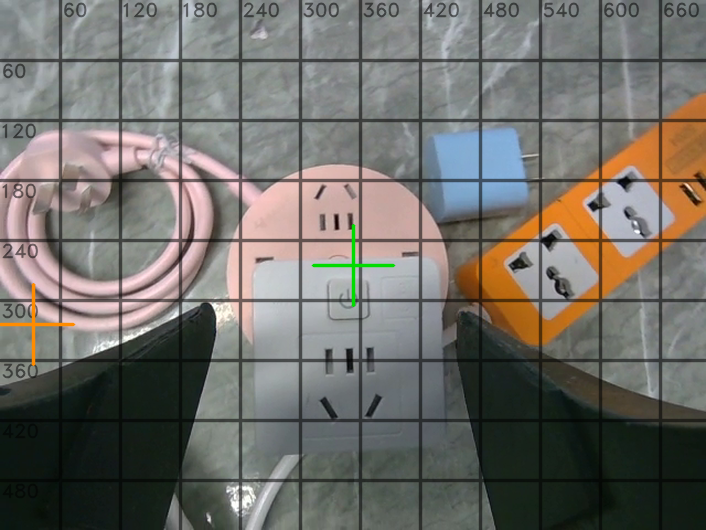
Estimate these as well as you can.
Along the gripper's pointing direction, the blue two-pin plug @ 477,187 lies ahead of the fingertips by 8 cm.
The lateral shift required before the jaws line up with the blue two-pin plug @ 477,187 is 6 cm to the right.
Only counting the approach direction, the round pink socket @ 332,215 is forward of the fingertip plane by 6 cm.
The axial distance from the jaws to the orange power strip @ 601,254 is 5 cm.
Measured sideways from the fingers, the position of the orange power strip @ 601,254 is 12 cm to the right.
